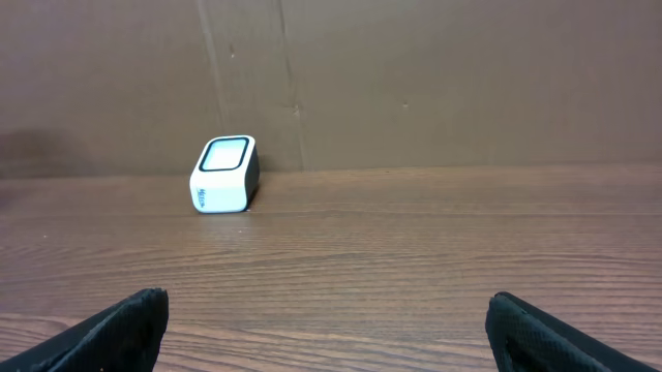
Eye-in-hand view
the surface at x=60, y=284 z-depth: 407 millimeters
camera-to-surface at x=373, y=111 distance: 580 millimeters
distant one of the surface at x=151, y=341, the surface at x=541, y=70: the surface at x=541, y=70
measured distance the surface at x=373, y=111 to the surface at x=36, y=128: 732 millimeters
how much farther the surface at x=121, y=121 is than the surface at x=524, y=82: 159 millimeters
estimated depth of the surface at x=36, y=128: 727 millimeters
